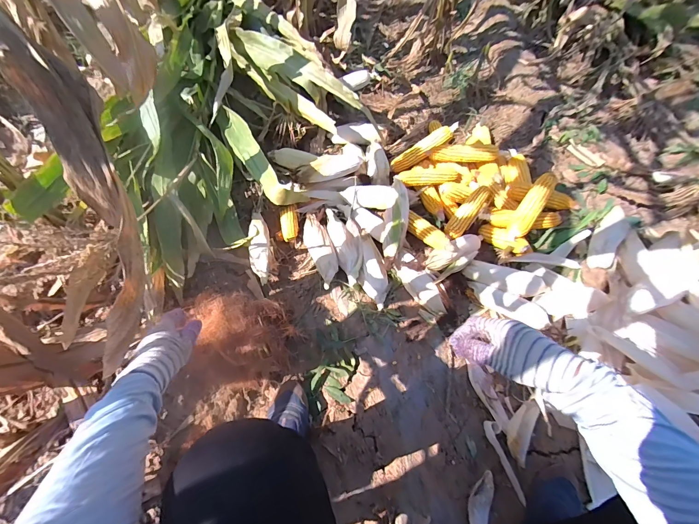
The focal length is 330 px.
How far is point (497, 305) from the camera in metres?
0.760

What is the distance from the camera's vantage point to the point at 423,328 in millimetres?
773

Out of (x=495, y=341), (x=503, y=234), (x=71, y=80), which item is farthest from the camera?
(x=503, y=234)

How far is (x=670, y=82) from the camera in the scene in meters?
1.133

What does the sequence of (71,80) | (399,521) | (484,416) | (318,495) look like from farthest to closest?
(484,416) > (399,521) > (318,495) > (71,80)

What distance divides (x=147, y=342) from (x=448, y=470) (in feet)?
1.951

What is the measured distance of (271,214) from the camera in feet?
2.959

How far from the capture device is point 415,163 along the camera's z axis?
0.941m

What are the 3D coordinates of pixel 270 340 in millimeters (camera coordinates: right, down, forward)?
(-164, 163, 686)

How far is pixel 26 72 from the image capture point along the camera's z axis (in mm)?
241

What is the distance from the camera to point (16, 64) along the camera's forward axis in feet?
0.782

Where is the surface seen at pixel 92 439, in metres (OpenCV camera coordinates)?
(-0.237, 0.163, 0.303)

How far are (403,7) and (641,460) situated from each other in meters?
1.723

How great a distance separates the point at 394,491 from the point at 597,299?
0.554 m

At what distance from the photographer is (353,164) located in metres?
0.918

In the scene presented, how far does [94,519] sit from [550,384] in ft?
1.329

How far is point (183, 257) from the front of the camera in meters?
0.764

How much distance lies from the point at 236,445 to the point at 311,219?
0.666 metres

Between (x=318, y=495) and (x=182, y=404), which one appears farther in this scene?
(x=182, y=404)

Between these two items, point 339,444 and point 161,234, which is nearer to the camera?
point 339,444

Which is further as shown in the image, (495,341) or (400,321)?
(400,321)

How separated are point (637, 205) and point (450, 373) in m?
0.646

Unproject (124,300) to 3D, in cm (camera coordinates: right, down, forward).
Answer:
(-20.5, 3.6, 30.0)
